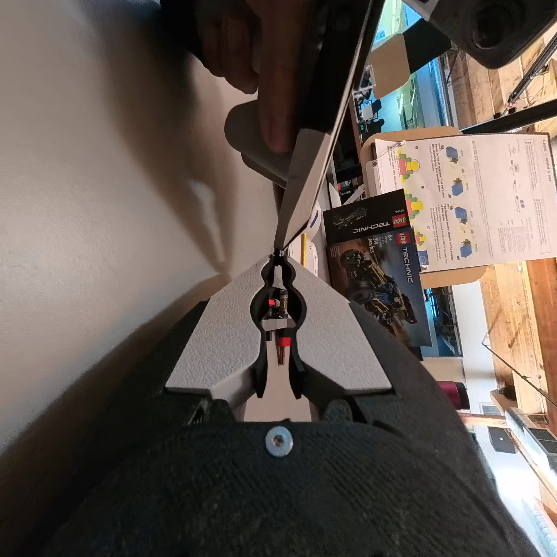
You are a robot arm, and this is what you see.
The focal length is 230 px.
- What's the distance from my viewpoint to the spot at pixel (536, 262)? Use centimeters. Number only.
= 420.4
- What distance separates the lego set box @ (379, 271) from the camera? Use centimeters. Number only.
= 39.5
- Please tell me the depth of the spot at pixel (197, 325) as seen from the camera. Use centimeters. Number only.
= 8.3
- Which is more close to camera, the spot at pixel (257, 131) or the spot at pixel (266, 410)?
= spot at pixel (257, 131)
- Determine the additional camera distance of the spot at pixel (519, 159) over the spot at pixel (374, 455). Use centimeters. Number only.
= 47.2
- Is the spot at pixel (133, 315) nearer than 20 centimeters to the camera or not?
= yes
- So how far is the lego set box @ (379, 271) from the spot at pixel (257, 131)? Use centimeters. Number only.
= 33.3
